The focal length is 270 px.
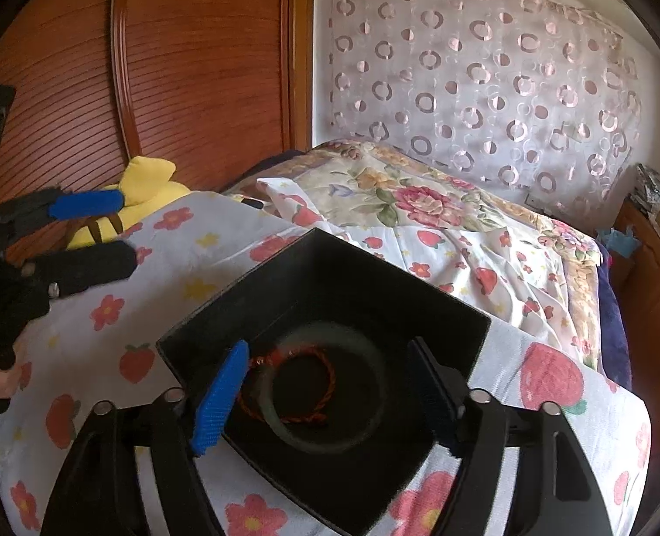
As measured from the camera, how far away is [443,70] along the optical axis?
1.259m

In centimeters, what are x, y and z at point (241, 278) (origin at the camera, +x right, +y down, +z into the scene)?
(-4.9, 0.6, 14.4)

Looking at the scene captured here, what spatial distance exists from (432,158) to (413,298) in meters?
1.861

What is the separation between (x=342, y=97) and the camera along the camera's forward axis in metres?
1.744

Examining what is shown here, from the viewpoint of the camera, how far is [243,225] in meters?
0.283

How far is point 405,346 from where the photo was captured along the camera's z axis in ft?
0.531

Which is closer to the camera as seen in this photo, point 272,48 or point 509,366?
point 509,366

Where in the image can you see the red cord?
(323, 366)

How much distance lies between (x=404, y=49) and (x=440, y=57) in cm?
24.5

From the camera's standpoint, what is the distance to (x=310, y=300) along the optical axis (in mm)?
195

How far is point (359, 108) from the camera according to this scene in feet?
5.714

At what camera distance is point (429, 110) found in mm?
1490

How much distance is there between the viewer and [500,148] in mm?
1365

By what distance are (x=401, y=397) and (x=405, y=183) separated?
3.159ft

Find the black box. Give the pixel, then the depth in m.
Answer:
(450, 310), 0.134 m

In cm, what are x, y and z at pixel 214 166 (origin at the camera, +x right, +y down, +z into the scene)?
(-42.0, -37.4, 86.8)

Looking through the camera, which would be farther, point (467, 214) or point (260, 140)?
point (260, 140)

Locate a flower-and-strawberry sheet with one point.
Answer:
(111, 328)

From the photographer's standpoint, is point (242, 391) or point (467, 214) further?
point (467, 214)

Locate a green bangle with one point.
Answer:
(371, 371)

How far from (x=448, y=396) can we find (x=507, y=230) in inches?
31.89

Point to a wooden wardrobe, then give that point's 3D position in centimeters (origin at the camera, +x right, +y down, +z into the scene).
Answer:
(197, 66), at (-42.0, -64.7, 59.9)
